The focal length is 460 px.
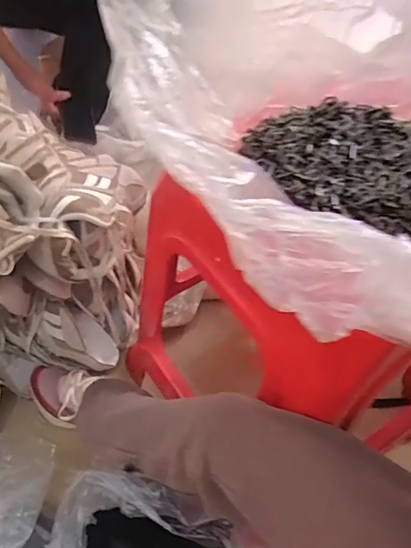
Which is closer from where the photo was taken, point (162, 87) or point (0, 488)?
point (162, 87)

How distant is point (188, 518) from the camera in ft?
1.90

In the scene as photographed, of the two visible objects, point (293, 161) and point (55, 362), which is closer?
point (293, 161)

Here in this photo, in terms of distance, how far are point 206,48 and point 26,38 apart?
3.363 ft

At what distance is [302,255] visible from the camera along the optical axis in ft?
0.93

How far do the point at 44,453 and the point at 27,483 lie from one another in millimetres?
43

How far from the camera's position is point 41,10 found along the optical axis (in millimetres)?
1058

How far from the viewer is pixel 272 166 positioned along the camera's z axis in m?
0.44

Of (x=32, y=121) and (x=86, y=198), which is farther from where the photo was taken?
(x=32, y=121)

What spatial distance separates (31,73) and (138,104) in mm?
782

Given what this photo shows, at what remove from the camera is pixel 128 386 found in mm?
679

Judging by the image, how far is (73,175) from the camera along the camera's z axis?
62.9 cm

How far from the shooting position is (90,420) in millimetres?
633

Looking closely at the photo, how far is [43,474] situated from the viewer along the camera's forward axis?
574mm

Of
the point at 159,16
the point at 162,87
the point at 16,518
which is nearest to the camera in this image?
the point at 162,87

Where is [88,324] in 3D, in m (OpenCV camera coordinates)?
(-0.214, 0.094, 0.817)

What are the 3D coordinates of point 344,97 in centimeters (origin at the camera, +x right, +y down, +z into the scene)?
(13.8, -17.6, 50.2)

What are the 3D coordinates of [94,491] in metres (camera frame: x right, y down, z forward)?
(-0.155, 0.305, 0.604)

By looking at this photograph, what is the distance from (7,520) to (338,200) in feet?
1.72

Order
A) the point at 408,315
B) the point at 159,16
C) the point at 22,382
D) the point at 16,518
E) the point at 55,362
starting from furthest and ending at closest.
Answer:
the point at 22,382, the point at 55,362, the point at 16,518, the point at 159,16, the point at 408,315

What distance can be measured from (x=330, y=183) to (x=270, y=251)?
0.546 ft

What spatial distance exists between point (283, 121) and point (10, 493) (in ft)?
1.83

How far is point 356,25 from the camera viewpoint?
49.4 centimetres
